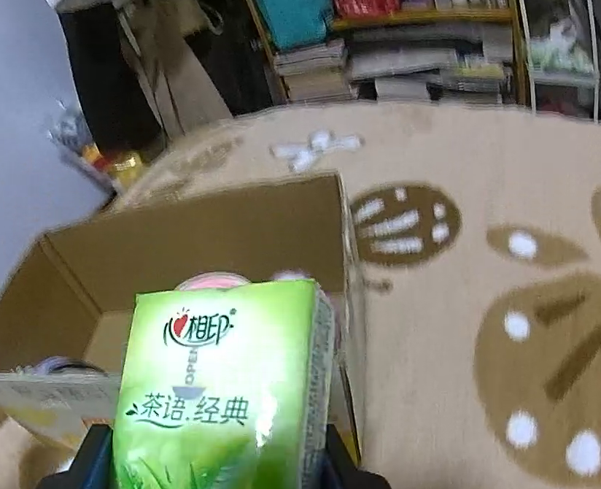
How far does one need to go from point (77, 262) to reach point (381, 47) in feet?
3.568

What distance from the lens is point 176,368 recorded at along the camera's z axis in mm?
101

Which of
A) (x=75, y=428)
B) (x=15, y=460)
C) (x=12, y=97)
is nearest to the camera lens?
(x=75, y=428)

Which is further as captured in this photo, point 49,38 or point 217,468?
point 49,38

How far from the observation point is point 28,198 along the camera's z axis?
3.802 feet

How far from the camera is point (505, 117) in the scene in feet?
1.729

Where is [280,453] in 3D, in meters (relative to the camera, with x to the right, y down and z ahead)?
(-0.003, 0.043, 0.087)

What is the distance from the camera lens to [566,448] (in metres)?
0.220

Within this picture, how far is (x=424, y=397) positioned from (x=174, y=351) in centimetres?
21.2

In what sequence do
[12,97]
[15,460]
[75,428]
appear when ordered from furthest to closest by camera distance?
[12,97], [15,460], [75,428]

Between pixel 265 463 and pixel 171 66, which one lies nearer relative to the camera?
pixel 265 463

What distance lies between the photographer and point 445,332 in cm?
30.4

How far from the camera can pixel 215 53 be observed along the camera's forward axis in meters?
1.222

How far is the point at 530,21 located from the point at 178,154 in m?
0.949

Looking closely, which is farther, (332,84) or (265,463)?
(332,84)

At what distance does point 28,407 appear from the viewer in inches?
9.21

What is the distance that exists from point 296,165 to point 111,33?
840 millimetres

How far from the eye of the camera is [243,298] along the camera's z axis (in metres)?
0.106

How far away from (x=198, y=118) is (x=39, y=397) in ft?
3.765

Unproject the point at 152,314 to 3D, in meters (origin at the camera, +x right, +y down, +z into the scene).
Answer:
(-0.038, 0.018, 0.111)

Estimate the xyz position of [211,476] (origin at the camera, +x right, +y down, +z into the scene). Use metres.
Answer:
(-0.018, 0.049, 0.086)

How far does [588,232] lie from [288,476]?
0.374m

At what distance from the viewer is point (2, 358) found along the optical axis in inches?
10.33
